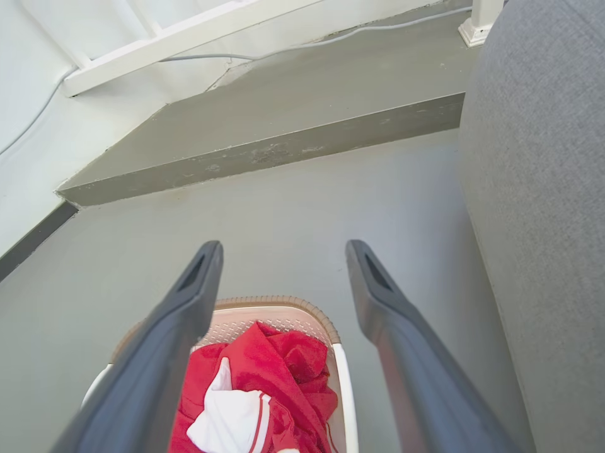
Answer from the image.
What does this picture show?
A gripper's two fingers are above a basket of red and white fabric on a grey floor, beside a low step and a grey upholstered surface.
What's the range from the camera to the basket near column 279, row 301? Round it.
0.33 m
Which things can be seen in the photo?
There is a basket, red and white cloth, two gripper fingers, a grey step, a cable, white railing and a grey fabric-covered piece.
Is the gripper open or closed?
The gripper is open.
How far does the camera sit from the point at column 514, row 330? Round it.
0.27 m
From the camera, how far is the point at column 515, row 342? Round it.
0.26 m
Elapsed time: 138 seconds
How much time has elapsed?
138 seconds have elapsed.
